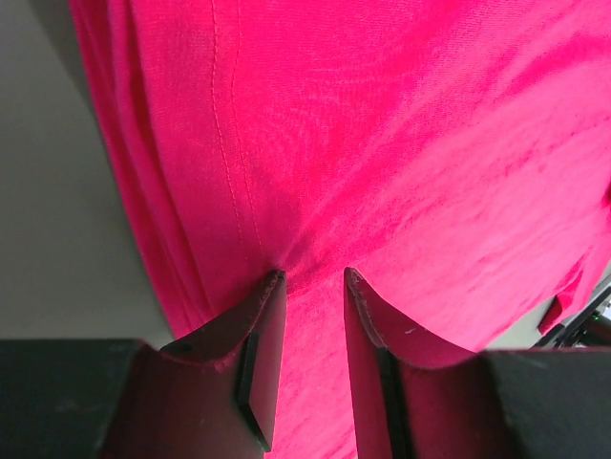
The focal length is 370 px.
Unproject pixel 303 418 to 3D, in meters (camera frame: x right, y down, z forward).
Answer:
(-0.004, 0.109, 0.216)

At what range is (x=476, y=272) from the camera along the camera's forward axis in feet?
0.883

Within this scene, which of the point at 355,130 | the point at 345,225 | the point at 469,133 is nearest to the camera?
the point at 355,130

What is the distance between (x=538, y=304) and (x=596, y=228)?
109 mm

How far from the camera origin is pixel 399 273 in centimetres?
20.4

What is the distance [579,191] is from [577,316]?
0.413 meters

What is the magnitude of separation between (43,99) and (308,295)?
11.7 cm

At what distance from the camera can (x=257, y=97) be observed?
10.9 centimetres

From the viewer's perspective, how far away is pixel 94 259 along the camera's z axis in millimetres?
105

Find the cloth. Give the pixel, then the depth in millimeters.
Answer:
(382, 143), 148 millimeters

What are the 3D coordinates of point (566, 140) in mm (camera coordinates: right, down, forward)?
(176, -62, 254)

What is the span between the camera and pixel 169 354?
0.069 m

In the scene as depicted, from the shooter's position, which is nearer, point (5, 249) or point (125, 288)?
point (5, 249)

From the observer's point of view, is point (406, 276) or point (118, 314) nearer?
point (118, 314)

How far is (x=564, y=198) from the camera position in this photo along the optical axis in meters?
0.309

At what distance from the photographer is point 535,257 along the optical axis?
1.100 feet

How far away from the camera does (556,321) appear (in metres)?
0.491

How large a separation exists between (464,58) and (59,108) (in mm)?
147
